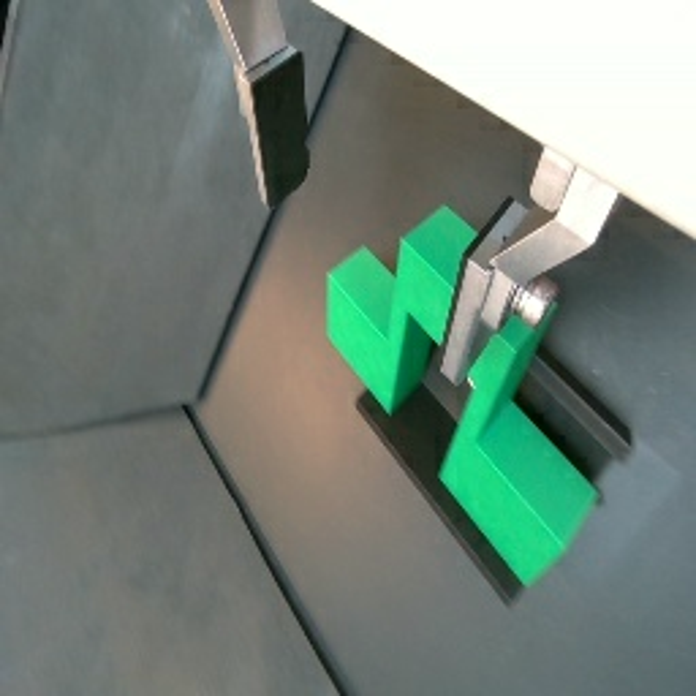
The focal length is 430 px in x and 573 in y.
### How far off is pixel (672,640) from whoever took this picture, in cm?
20.7 centimeters.

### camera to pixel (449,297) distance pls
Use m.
0.177 meters.

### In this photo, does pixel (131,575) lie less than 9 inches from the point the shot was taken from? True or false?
False.

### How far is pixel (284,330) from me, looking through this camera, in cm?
34.9 centimeters.

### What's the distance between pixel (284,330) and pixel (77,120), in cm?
19.6 centimeters.

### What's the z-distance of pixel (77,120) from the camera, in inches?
12.5 inches.

